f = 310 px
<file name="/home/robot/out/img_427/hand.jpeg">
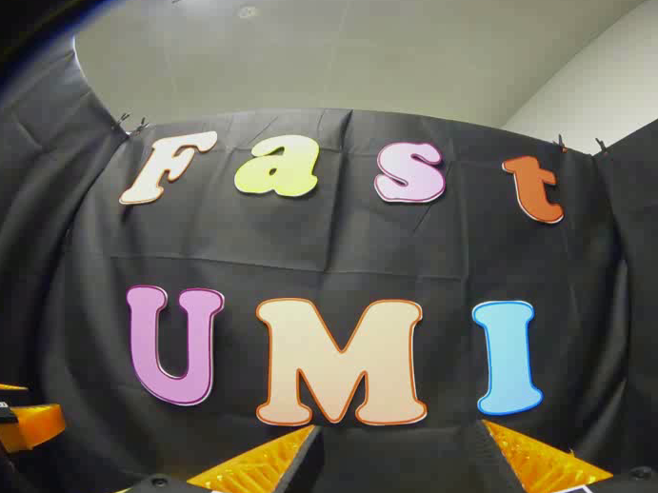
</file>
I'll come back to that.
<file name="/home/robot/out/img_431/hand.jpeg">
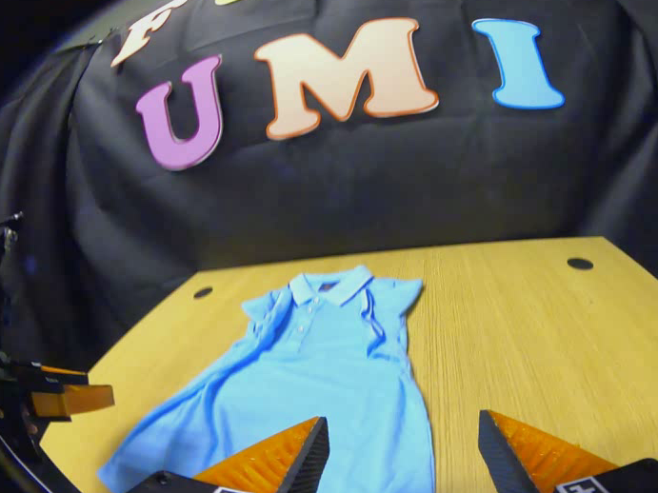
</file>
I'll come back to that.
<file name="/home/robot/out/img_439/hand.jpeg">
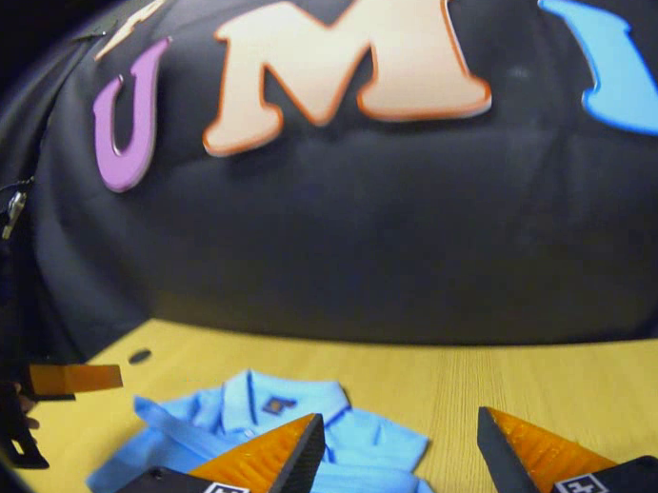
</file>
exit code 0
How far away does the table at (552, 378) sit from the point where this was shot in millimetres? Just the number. 260
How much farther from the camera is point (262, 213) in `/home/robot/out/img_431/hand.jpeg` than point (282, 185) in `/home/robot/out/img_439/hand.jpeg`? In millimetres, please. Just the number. 350
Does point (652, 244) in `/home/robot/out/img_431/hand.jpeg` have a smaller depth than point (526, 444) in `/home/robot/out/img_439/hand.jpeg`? no
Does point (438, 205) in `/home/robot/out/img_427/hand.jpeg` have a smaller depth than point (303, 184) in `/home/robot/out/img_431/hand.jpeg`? no
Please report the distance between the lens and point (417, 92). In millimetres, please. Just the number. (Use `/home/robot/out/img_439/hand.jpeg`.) 308
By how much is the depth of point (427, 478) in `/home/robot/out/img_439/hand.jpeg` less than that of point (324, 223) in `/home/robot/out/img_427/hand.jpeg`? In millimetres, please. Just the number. 584
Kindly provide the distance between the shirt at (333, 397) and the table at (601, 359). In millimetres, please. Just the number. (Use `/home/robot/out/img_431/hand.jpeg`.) 317
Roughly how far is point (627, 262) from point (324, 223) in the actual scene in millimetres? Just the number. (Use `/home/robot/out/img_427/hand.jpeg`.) 942
